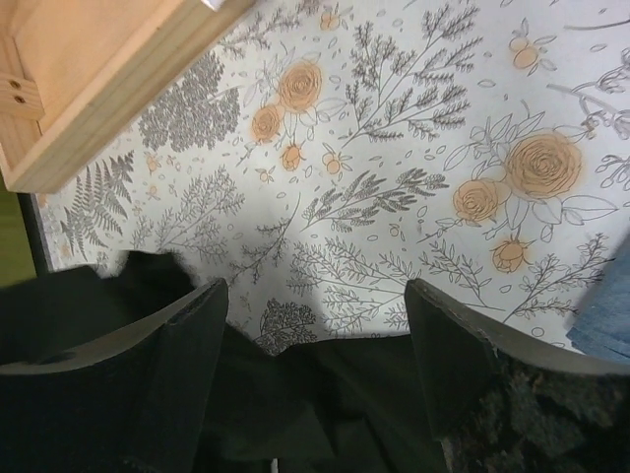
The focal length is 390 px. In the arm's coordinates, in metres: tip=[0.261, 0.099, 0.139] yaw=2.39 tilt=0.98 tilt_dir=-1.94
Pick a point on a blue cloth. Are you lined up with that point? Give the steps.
Blue cloth: at (600, 332)
Where the gripper would land if lowered straight down: (411, 268)
Offset right in the image ≈ 0.103 m
Offset up in the image ≈ -0.027 m
Image right, in the arm's axes = (cos(yaw), sin(yaw)) = (cos(2.39), sin(2.39)) = (-0.731, 0.683)
Image up, in the arm's axes = (-sin(yaw), cos(yaw)) = (-0.683, -0.731)
Move = offset right × image right + offset up × image up = 0.103 × (-0.731, 0.683) + (-0.027) × (-0.683, -0.731) = (-0.057, 0.090) m
Goal = tip + move = (0.261, 0.099) + (-0.057, 0.090) = (0.204, 0.189) m
Distance to move = √((-0.057)² + 0.090²) = 0.107 m
Lined up (within 0.02 m)? 0.107 ≥ 0.02, so no
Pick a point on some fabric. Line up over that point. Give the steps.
Fabric: at (355, 148)
Where the gripper would land if lowered straight down: (411, 268)
Offset right in the image ≈ -0.040 m
Offset up in the image ≈ 0.086 m
Image right, in the arm's axes = (cos(yaw), sin(yaw)) = (cos(2.39), sin(2.39)) = (-0.731, 0.683)
Image up, in the arm's axes = (-sin(yaw), cos(yaw)) = (-0.683, -0.731)
Move = offset right × image right + offset up × image up = -0.040 × (-0.731, 0.683) + 0.086 × (-0.683, -0.731) = (-0.029, -0.090) m
Goal = tip + move = (0.261, 0.099) + (-0.029, -0.090) = (0.232, 0.009) m
Distance to move = √((-0.029)² + (-0.090)²) = 0.095 m
Lined up to begin with (within 0.02 m)? 0.095 ≥ 0.02, so no
